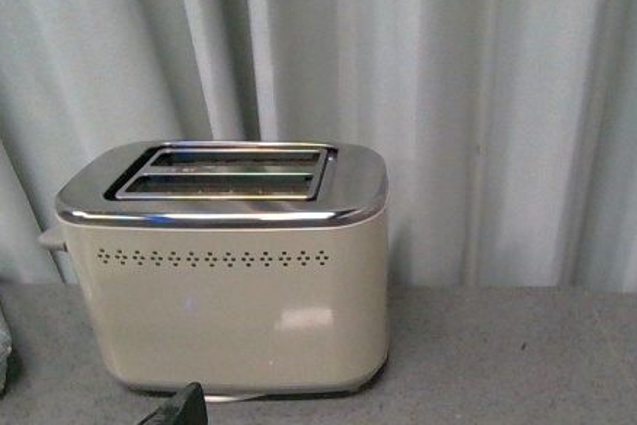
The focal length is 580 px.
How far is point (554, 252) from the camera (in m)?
0.63
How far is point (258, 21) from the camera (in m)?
0.53
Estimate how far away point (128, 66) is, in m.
0.54
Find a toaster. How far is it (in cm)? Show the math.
Location: (231, 278)
Edge pixels: (76, 270), (387, 270)
Size in pixels = 387 - 76 = 311 px
Real size ≈ 23.5 cm
Distance = focal length · real size / size in pixels = 580 · 23.5 / 311 = 43.8 cm
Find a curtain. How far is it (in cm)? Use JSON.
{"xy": [573, 88], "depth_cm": 53.7}
